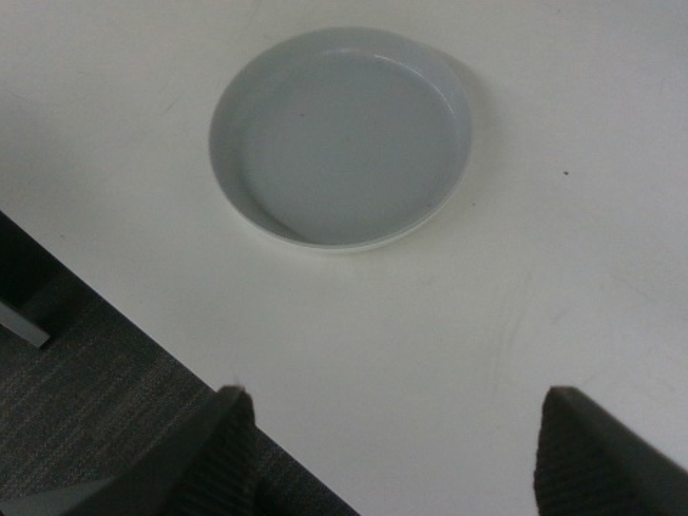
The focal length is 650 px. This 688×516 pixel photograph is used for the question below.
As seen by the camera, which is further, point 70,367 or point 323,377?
point 70,367

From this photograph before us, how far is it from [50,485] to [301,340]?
95.4 centimetres

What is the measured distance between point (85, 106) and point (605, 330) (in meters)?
0.416

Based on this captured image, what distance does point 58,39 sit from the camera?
555 mm

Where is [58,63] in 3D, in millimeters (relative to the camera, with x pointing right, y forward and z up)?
(-236, 541, 160)

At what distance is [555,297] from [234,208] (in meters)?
0.214

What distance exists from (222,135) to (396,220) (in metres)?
0.139

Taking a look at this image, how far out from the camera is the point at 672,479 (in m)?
0.083

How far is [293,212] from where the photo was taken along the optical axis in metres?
0.443

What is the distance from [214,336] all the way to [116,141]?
0.604 ft

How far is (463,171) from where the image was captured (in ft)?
1.387

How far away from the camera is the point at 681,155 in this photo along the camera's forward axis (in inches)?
17.12

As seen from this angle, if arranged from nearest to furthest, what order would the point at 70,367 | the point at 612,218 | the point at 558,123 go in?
the point at 612,218 → the point at 558,123 → the point at 70,367

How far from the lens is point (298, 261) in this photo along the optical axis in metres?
0.431

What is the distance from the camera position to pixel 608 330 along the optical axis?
38.6 cm

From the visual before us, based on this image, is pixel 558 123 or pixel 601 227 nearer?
pixel 601 227

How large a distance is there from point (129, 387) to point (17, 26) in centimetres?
79.4

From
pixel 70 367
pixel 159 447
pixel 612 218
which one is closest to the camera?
pixel 159 447

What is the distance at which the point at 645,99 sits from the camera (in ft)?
1.503

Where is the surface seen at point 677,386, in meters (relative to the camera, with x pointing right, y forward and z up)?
(0.189, 0.367, -0.073)

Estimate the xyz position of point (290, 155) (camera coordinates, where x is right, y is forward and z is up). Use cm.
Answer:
(-3.8, 46.2, 7.3)

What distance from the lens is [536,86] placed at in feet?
1.556

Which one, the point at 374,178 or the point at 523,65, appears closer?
the point at 374,178
